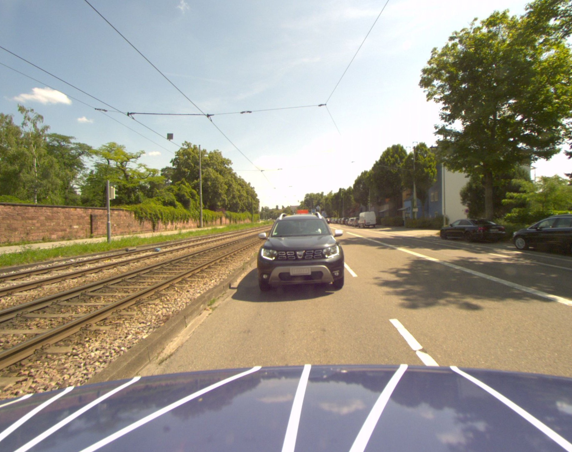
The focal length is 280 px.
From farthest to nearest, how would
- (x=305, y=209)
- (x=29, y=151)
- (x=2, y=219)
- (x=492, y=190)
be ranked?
(x=305, y=209)
(x=29, y=151)
(x=492, y=190)
(x=2, y=219)

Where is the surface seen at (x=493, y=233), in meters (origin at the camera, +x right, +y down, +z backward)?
(11.72, 0.40, -15.07)

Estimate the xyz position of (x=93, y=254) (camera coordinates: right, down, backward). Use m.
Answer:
(-7.87, 1.17, -12.47)

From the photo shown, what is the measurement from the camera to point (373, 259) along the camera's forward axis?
1033 cm

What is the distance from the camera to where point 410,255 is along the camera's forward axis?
11119 millimetres

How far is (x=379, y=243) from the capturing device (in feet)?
54.3

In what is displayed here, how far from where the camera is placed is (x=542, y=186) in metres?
19.4

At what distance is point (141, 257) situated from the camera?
13.4 metres

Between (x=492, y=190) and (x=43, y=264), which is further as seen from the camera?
(x=492, y=190)

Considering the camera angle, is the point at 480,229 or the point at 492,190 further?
the point at 492,190

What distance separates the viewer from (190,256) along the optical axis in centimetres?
1318

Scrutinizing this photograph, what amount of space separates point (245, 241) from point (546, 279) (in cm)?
1765

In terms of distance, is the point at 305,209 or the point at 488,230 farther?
the point at 305,209

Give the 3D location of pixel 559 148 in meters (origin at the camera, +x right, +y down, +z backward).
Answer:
(17.53, -4.94, -16.71)

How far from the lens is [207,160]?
56268mm

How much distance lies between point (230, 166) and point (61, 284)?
2590 inches

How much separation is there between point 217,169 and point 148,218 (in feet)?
141

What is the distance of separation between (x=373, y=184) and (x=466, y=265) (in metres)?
49.6

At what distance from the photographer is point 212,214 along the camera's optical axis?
46432 millimetres

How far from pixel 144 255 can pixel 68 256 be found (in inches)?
126

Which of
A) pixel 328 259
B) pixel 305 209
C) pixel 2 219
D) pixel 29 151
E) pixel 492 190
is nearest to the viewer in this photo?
pixel 328 259

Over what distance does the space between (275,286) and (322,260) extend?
1.02 m

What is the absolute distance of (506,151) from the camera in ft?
60.4
